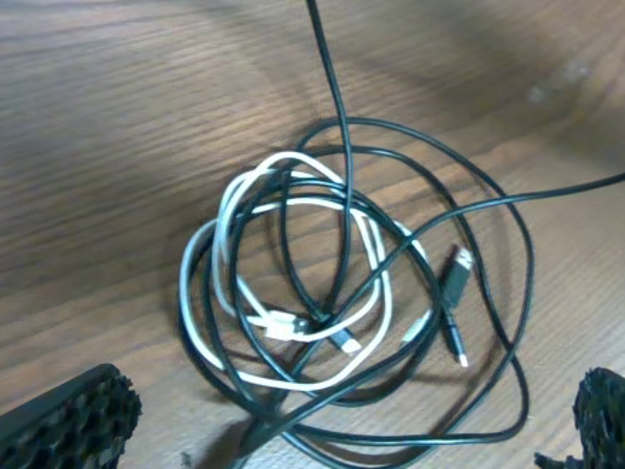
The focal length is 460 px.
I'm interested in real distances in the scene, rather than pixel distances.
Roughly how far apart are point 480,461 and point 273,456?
0.396ft

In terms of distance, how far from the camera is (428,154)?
0.319 metres

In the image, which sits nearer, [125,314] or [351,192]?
[125,314]

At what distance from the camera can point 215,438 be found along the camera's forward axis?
0.230 m

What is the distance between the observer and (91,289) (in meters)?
0.239

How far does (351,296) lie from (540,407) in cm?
14.2

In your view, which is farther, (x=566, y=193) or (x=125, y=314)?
(x=566, y=193)

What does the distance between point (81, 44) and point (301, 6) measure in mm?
147

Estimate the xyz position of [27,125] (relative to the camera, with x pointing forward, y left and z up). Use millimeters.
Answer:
(258, 150, 58)

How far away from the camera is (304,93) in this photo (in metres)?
0.309

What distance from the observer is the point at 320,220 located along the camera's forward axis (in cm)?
28.2

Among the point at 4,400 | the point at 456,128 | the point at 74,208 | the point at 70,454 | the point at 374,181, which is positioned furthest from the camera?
the point at 456,128

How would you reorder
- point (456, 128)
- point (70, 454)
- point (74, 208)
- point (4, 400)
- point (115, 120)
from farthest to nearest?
point (456, 128), point (115, 120), point (74, 208), point (4, 400), point (70, 454)

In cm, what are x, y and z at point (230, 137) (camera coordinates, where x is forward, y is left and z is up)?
(28.5, 4.9, 5.9)

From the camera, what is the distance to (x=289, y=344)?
25.4 cm

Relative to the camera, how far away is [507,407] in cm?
27.3

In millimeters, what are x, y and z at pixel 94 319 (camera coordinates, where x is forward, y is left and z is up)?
(235, 105, -41)

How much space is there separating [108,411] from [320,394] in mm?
165

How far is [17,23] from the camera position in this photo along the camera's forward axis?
27.5 cm

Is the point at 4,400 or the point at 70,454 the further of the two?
the point at 4,400

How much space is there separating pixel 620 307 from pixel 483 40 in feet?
0.781

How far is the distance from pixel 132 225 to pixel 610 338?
0.321 meters

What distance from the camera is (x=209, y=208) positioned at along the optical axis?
0.267m
